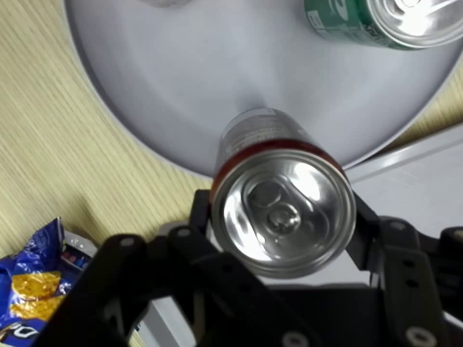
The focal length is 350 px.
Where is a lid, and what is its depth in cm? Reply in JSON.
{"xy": [423, 23], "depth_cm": 14.1}
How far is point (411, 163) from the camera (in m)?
0.264
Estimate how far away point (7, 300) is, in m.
0.278
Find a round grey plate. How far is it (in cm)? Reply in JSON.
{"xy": [196, 61], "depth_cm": 24.9}
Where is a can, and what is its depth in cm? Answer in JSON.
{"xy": [282, 195], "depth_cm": 14.1}
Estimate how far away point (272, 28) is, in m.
0.239
